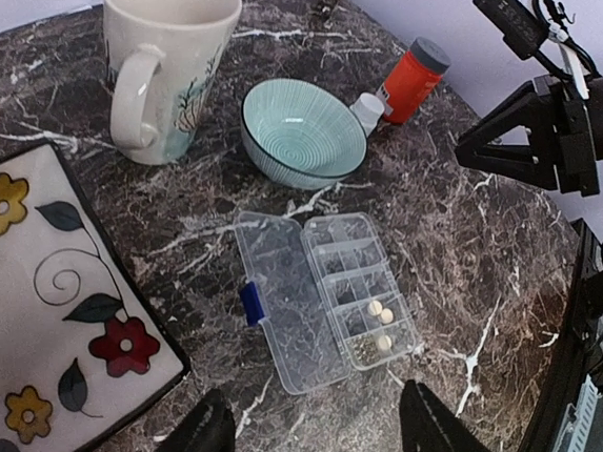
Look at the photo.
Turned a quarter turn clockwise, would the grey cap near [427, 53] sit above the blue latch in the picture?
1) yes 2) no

2) no

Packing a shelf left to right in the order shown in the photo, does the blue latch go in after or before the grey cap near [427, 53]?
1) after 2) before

2) before

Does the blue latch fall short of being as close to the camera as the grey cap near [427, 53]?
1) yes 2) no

2) no

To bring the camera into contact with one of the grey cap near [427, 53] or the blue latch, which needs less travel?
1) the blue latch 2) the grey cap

1) the blue latch

